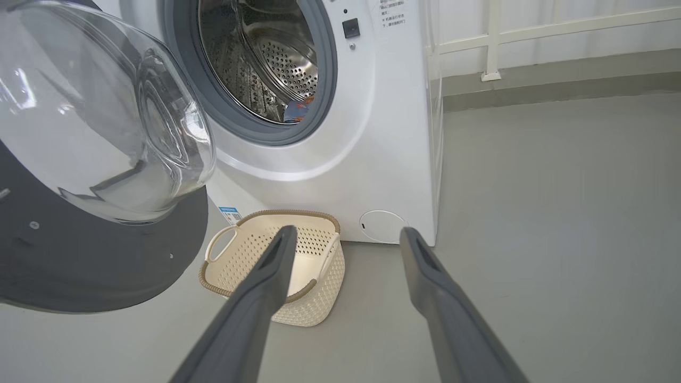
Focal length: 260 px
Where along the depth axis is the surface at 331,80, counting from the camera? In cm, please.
40.9 cm
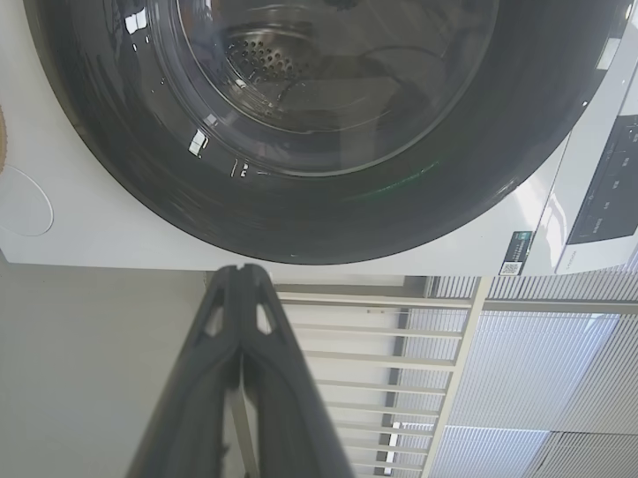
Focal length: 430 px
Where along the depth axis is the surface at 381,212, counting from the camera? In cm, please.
44.7 cm
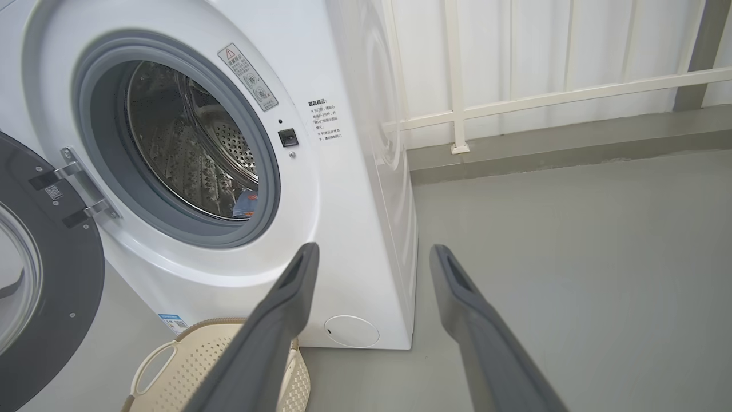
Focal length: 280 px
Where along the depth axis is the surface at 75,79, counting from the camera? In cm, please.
36.3 cm
